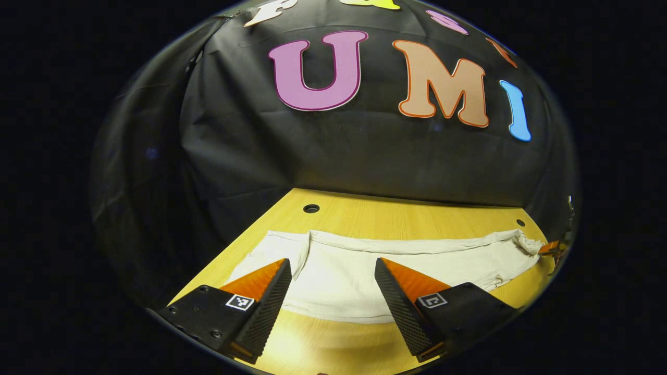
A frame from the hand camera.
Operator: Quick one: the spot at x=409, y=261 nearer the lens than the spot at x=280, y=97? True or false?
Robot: True.
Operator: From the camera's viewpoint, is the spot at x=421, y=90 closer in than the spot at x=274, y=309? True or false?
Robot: False.
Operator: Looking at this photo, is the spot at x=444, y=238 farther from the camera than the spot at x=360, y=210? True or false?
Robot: False.
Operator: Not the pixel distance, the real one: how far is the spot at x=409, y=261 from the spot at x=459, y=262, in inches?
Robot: 5.4
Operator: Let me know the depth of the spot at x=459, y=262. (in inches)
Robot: 10.9
